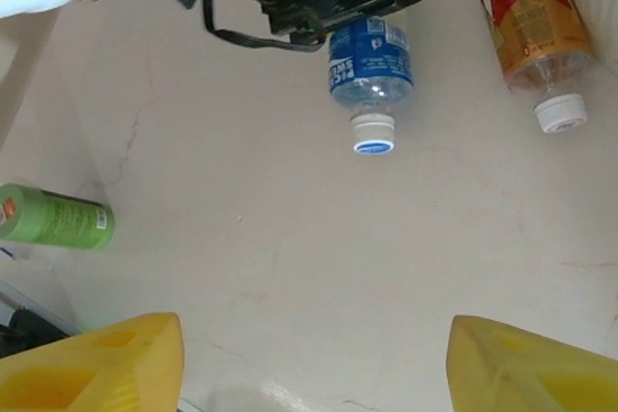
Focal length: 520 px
Query: Which horizontal direction in the frame leads the green bottle seen at (50, 216) to the red-labelled bottle seen at (531, 11)?
Result: Right
Query: In this photo, which way must the green bottle seen at (50, 216) travel vertically to reach the red-labelled bottle seen at (531, 11): up or down?
Result: Up
Query: do the fingertips overshoot the green bottle seen at (50, 216) when the gripper goes 0.5 metres forward?
Result: Yes
Query: Is the gripper's fingertip position past the red-labelled bottle seen at (531, 11) after moving 0.2 metres forward?
Result: No
